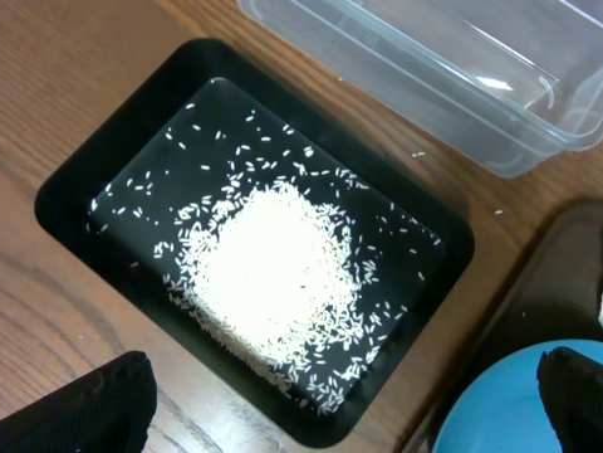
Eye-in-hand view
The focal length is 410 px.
[request] How much distance separates the camera from pixel (538, 208)?
[reply] 32.0 cm
[request] How much distance separates the camera from pixel (62, 156)?
[reply] 35.3 cm
[request] How much distance separates the camera from pixel (515, 144)?
[reply] 27.4 cm
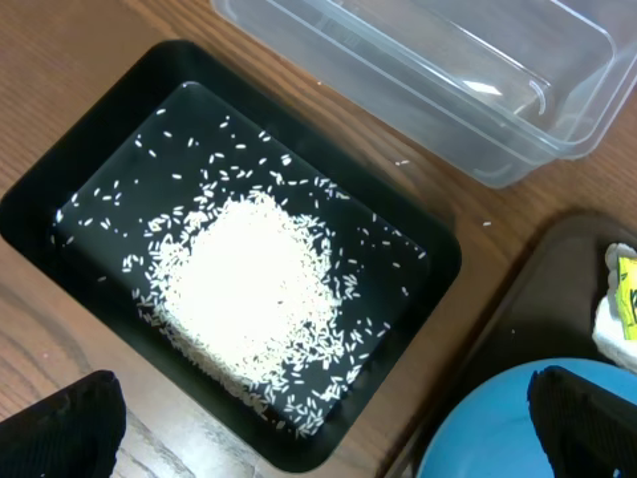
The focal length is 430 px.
[request] How much distance separates the camera from pixel (191, 72)?
[reply] 34.0 cm
[request] How much distance separates the camera from pixel (43, 340)?
[reply] 30.6 cm
[request] How much distance separates the camera from pixel (259, 412)?
[reply] 29.8 cm
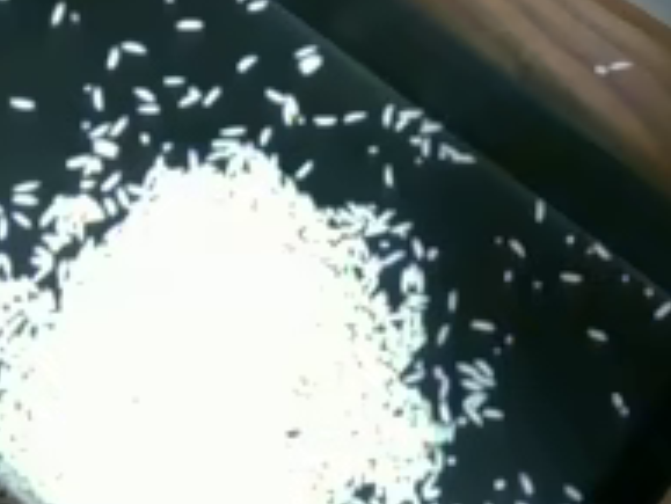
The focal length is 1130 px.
[request] How much distance separates the camera from pixel (19, 168)?
[reply] 33.4 cm
[request] How much distance separates the camera from pixel (99, 265)?
[reply] 32.7 cm
[request] How much distance separates the camera from pixel (297, 425)?
[reply] 31.5 cm
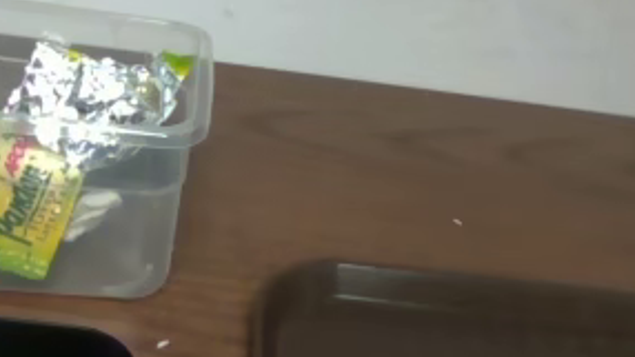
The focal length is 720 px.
[request] How much distance separates the camera from pixel (265, 194)?
[reply] 45.1 cm
[request] How much distance separates the camera from pixel (394, 32)?
[reply] 61.2 cm
[request] How much distance separates the camera from pixel (391, 34)?
[reply] 61.3 cm
